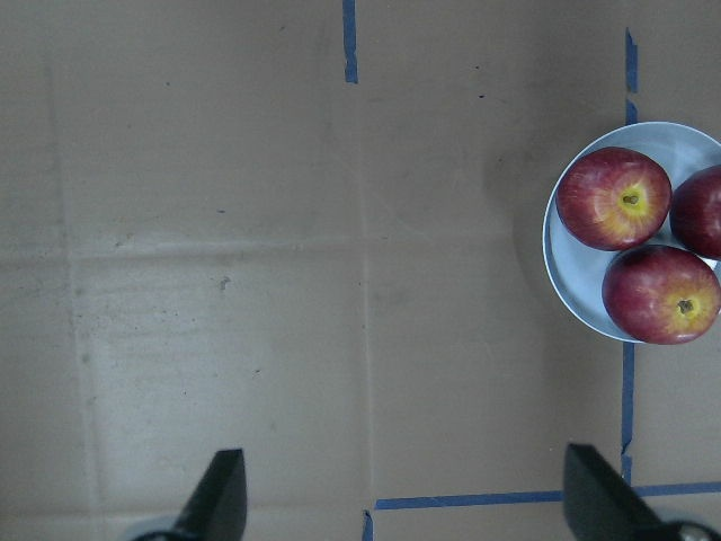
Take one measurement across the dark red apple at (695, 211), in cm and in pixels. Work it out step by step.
Actual span ≈ 6.2 cm
Edge pixels: (695, 173), (695, 251)
Span in pixels = 251 - 173 = 78 px
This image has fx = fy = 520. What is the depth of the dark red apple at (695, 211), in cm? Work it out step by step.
Depth = focal length × actual span / span in pixels = 520 × 6.2 / 78 = 41.3 cm
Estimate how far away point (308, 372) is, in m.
0.454
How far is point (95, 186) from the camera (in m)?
0.434
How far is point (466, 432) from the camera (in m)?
0.462
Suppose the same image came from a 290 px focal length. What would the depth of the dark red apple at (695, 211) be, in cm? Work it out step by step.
Depth = focal length × actual span / span in pixels = 290 × 6.2 / 78 = 23.1 cm
